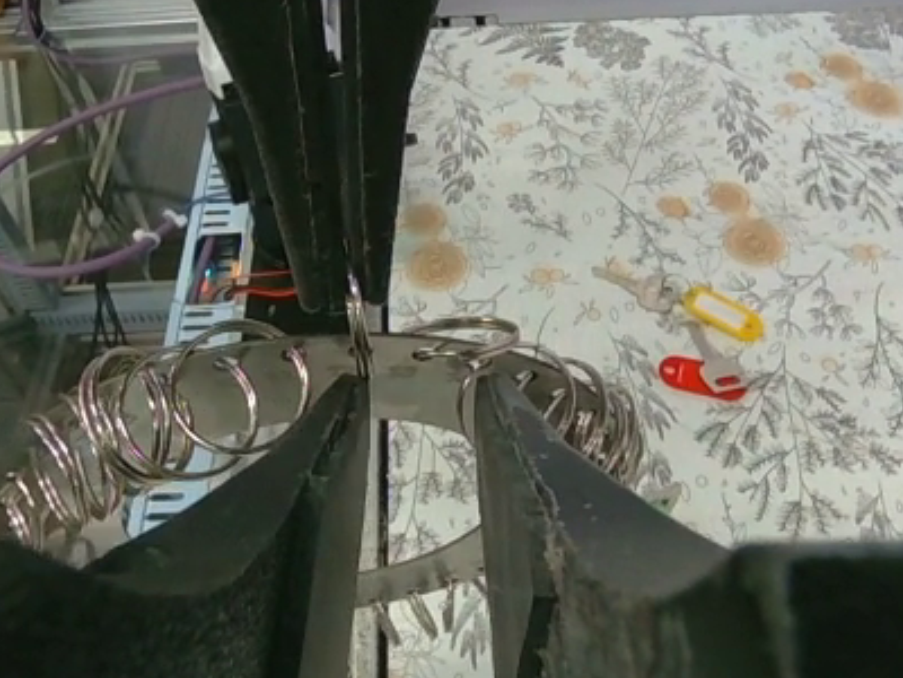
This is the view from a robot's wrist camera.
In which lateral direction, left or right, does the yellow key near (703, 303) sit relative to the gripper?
right
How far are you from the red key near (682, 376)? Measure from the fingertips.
37.8 cm
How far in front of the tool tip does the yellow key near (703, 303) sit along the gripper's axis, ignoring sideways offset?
24.5 cm
